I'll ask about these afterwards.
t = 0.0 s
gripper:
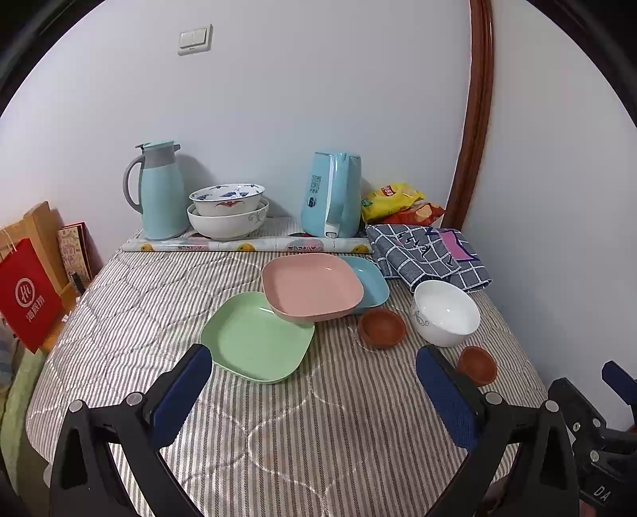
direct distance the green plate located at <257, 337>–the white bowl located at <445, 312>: 12.4 inches
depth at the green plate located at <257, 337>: 13.1 inches
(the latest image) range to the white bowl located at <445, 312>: 14.9 inches
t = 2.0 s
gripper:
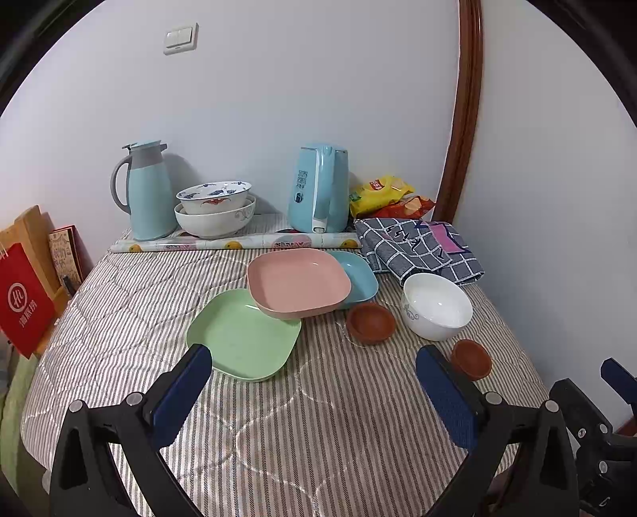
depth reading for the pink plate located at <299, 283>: 15.0 inches
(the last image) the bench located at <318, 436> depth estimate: 8.9 inches
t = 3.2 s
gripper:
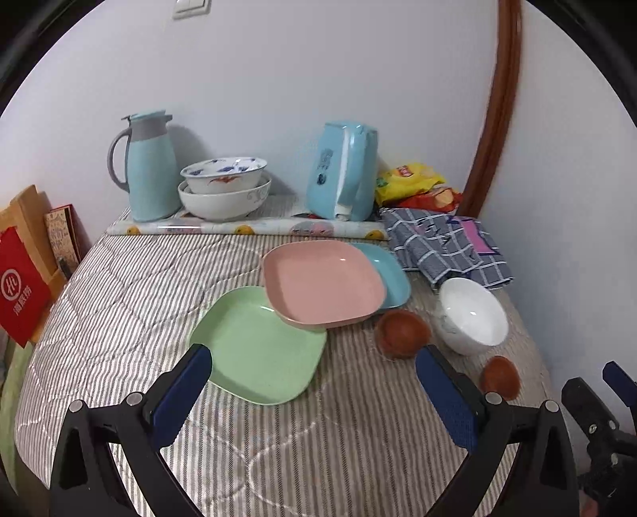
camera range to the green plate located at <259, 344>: 10.9 inches
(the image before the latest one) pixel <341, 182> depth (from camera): 20.4 inches
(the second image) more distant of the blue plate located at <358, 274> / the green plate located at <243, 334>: the blue plate
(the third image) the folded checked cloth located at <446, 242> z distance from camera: 17.0 inches
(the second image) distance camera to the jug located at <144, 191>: 17.4 inches
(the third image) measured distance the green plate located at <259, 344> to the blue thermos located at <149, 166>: 16.5 inches
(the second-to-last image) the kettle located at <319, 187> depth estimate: 17.5 inches
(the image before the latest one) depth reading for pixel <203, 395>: 9.7 inches
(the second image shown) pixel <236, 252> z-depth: 19.4 inches
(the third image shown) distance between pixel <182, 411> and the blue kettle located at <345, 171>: 15.4 inches
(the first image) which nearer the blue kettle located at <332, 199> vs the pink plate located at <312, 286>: the pink plate
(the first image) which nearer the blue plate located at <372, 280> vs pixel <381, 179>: the blue plate located at <372, 280>
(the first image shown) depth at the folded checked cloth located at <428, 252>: 19.7 inches
